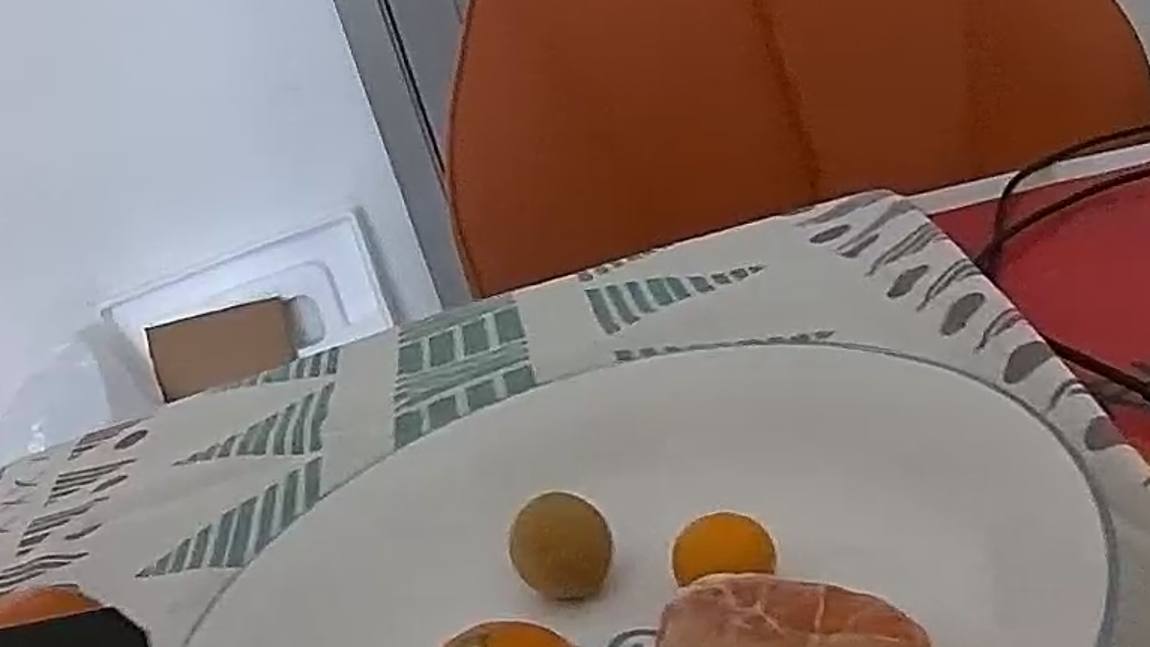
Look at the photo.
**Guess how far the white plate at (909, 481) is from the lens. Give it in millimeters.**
253 millimeters.

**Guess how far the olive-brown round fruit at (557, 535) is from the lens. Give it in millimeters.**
277 millimeters.

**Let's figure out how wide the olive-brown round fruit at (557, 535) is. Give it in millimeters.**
26 millimeters.

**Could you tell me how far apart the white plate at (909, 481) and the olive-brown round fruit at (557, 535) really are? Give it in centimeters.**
8.6 centimeters.

